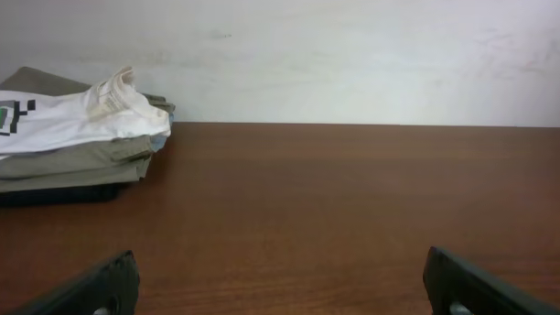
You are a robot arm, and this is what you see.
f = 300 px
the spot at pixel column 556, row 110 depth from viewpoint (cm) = 67.9
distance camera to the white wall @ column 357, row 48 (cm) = 57.3
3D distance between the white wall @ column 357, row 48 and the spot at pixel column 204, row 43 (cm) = 28.9
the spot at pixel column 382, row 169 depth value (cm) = 48.6
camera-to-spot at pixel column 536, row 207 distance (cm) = 41.8
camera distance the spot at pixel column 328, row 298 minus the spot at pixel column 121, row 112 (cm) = -16.8
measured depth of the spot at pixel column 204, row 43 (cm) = 54.4
